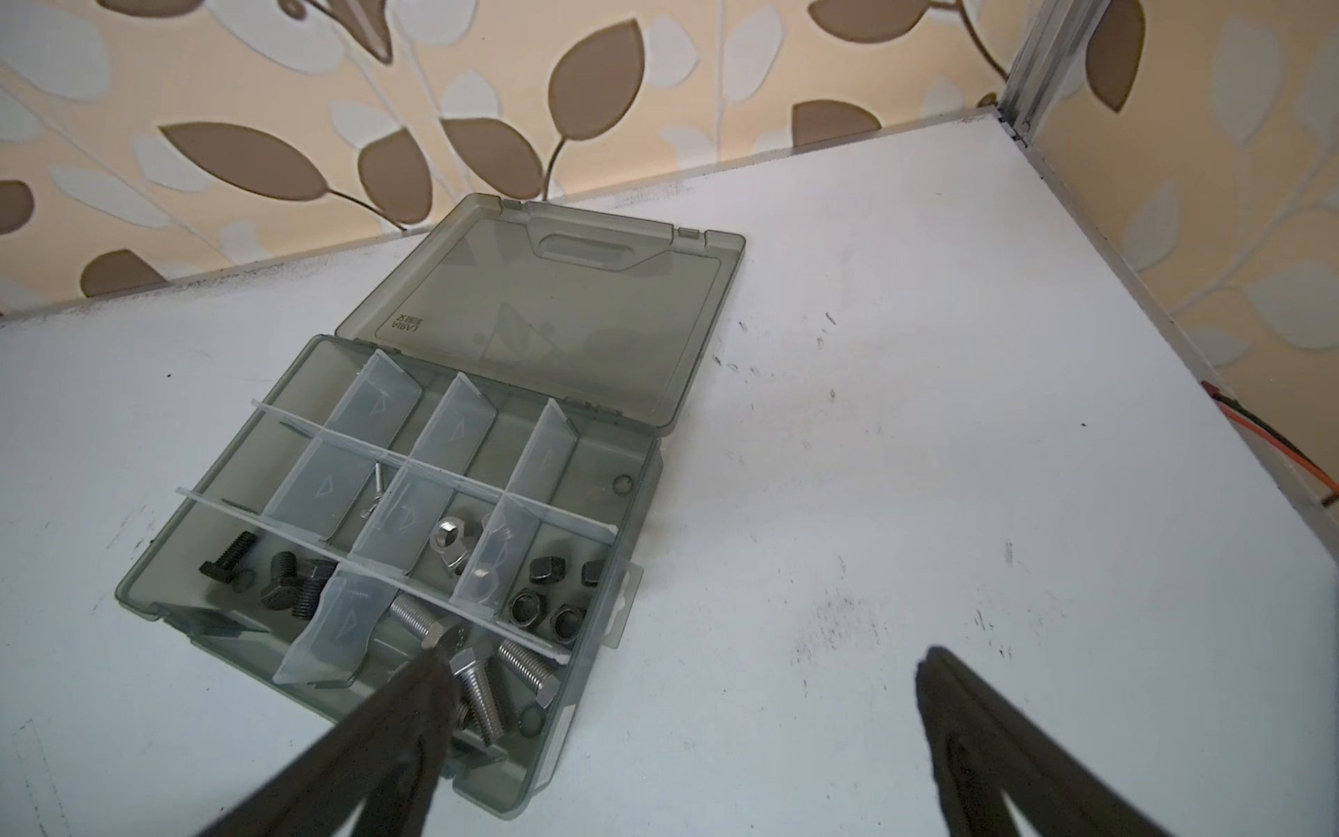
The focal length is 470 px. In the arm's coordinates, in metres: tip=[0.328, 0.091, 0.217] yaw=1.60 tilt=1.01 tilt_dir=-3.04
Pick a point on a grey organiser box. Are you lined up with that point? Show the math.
Grey organiser box: pixel (504, 347)
Going straight down, the gripper lands at: (722, 696)
Error right in the picture ≈ -0.171 m
Error up in the picture ≈ 0.240 m
Picture right, in the arm's axes = (cos(yaw), sin(yaw)) = (cos(1.60), sin(1.60)) = (-0.029, 1.000)
Picture up, in the arm's axes = (-sin(yaw), cos(yaw)) = (-1.000, -0.029)
Move = error right * picture right + error up * picture up = -0.171 * (-0.029, 1.000) + 0.240 * (-1.000, -0.029) = (-0.235, -0.178) m
Goal = tip + move = (0.328, 0.091) + (-0.235, -0.178) = (0.093, -0.087) m
Length of the move = sqrt((-0.235)^2 + (-0.178)^2) = 0.295 m
Lined up (within 0.02 m)? 0.295 >= 0.02, so no
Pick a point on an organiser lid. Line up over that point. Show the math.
Organiser lid: pixel (560, 300)
Going straight down, the gripper lands at: (722, 696)
Error right in the picture ≈ -0.129 m
Error up in the picture ≈ 0.286 m
Picture right, in the arm's axes = (cos(yaw), sin(yaw)) = (cos(1.60), sin(1.60)) = (-0.029, 1.000)
Picture up, in the arm's axes = (-sin(yaw), cos(yaw)) = (-1.000, -0.029)
Move = error right * picture right + error up * picture up = -0.129 * (-0.029, 1.000) + 0.286 * (-1.000, -0.029) = (-0.282, -0.137) m
Goal = tip + move = (0.328, 0.091) + (-0.282, -0.137) = (0.046, -0.046) m
Length of the move = sqrt((-0.282)^2 + (-0.137)^2) = 0.314 m
Lined up before the move (within 0.02 m)? 0.314 >= 0.02, so no
